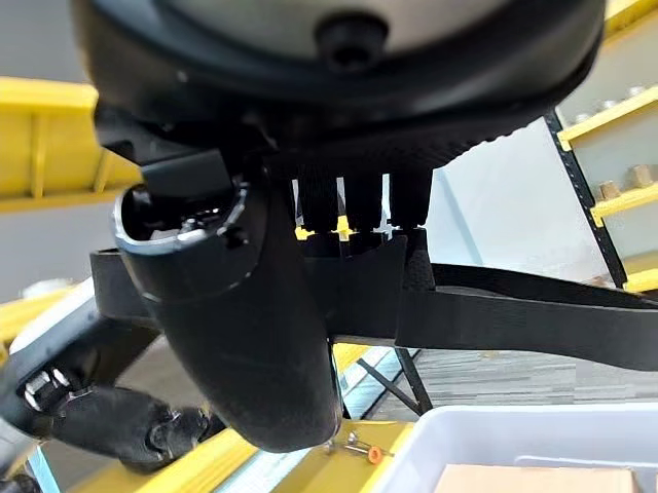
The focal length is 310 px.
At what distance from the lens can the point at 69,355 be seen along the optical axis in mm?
193

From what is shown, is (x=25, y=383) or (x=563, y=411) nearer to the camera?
(x=25, y=383)

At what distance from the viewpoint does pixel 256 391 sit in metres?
0.071

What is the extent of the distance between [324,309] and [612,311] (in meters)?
0.079

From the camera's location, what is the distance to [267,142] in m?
0.058

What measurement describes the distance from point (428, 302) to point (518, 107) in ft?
0.161

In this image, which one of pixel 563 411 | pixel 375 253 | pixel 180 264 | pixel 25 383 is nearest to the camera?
pixel 180 264

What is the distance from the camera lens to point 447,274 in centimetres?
12.9

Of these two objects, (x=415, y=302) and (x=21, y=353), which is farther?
(x=21, y=353)

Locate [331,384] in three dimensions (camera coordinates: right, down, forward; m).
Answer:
(0.001, 0.035, 0.082)

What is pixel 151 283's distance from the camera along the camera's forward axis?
56mm

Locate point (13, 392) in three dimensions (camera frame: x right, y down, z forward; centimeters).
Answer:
(-19.5, 8.6, 18.7)

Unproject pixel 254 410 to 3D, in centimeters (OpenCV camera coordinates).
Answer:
(-1.8, 3.7, 7.4)

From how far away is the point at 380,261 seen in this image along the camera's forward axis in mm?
83

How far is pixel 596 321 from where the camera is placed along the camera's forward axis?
0.085 meters

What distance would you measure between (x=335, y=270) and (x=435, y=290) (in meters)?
0.031

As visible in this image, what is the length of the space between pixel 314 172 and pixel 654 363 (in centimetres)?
10.9

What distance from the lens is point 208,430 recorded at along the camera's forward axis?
0.729 ft

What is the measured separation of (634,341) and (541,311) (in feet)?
0.093

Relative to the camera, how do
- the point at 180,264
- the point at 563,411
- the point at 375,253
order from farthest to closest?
1. the point at 563,411
2. the point at 375,253
3. the point at 180,264

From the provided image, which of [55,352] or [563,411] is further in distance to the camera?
[563,411]

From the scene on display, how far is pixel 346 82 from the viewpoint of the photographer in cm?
4.9
